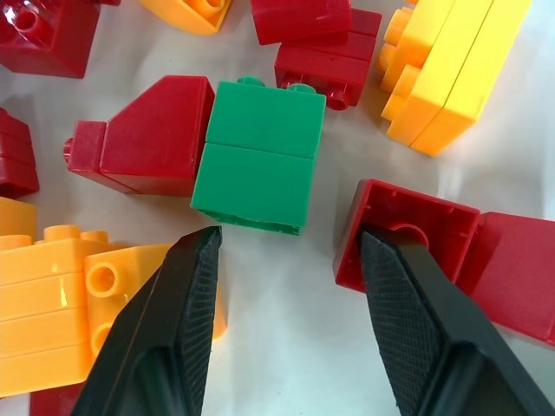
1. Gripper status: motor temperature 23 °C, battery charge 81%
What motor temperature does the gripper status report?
The reported motor temperature is 23 °C.
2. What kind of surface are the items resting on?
A smooth, whitish surface
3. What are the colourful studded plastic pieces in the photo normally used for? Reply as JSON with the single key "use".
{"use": "building toy structures by snapping pieces together"}
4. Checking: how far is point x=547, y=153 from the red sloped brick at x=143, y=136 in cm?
around 12.4 cm
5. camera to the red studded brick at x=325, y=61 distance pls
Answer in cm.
around 10.5 cm
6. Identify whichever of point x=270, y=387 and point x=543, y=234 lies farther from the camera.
point x=270, y=387
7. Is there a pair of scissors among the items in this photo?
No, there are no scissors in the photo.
